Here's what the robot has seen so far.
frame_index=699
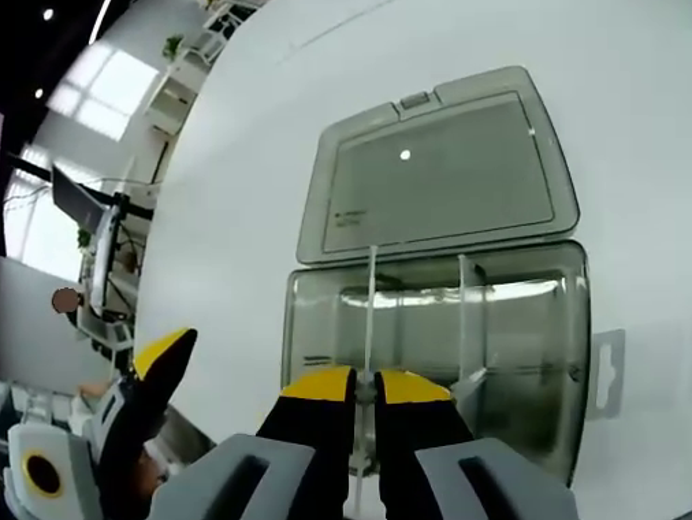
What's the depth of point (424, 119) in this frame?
169 mm
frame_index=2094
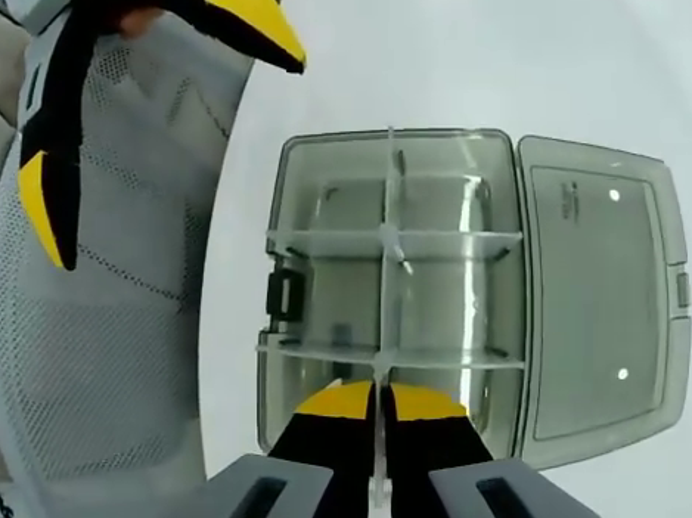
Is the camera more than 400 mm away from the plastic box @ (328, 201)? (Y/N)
N
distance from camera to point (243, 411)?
182 mm
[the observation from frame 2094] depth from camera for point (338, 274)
180 mm
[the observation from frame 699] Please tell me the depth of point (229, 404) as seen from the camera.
269 mm
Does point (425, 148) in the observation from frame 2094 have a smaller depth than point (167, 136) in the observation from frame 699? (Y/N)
Y
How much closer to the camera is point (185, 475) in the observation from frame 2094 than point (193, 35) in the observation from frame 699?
1999 mm
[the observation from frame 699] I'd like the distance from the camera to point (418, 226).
153 mm
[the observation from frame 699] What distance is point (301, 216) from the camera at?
256 mm
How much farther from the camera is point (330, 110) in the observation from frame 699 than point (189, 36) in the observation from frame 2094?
80 mm
